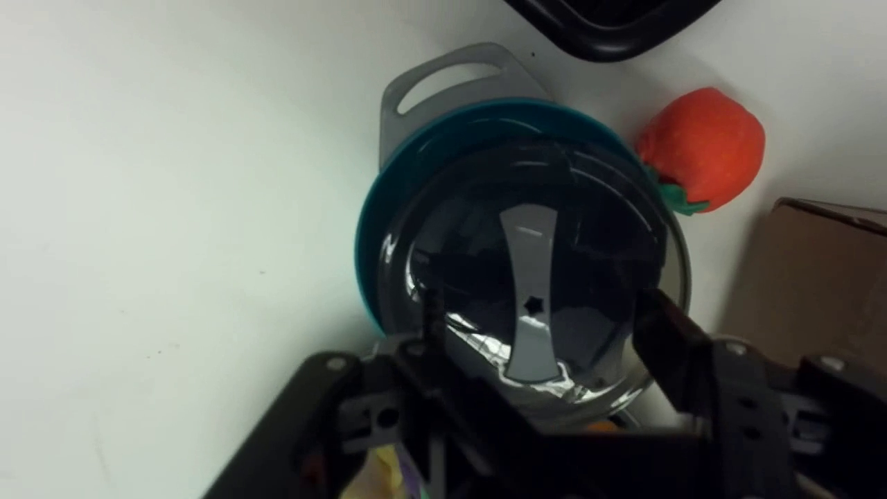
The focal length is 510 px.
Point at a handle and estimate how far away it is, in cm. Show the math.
Position in the image: (513, 84)
Endpoints: (380, 124), (522, 67)
Size in pixels = √((522 - 380)² + (124 - 67)²) = 153 px
Actual size ≈ 5.0 cm
Distance from the camera = focal length · actual size / size in pixels = 510 · 5.0 / 153 = 16.7 cm
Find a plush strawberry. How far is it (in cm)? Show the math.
Position in the image: (700, 144)
Endpoints: (676, 99), (733, 197)
Size in pixels = √((733 - 676)² + (197 - 99)²) = 113 px
Actual size ≈ 4.9 cm
Distance from the camera = focal length · actual size / size in pixels = 510 · 4.9 / 113 = 22.1 cm
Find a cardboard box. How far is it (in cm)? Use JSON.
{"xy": [808, 295], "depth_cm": 21.1}
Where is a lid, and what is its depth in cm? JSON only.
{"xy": [534, 233], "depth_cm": 17.0}
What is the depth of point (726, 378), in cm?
10.4
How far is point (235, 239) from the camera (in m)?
0.263
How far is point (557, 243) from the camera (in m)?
0.171
